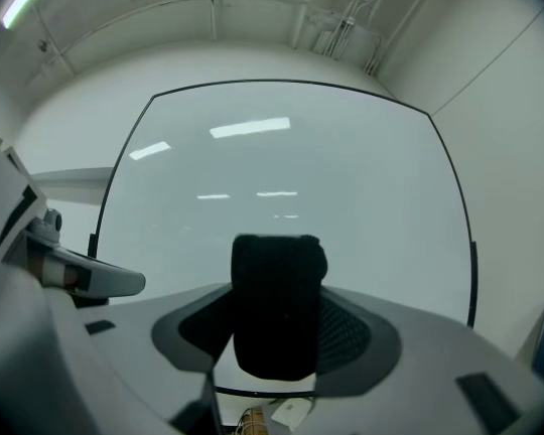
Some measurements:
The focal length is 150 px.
black eraser (x, y):
column 275, row 299
viewer distance to point column 202, row 284:
27 cm
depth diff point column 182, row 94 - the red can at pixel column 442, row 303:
no red can in this image
point column 154, row 174 range from camera:
34 cm
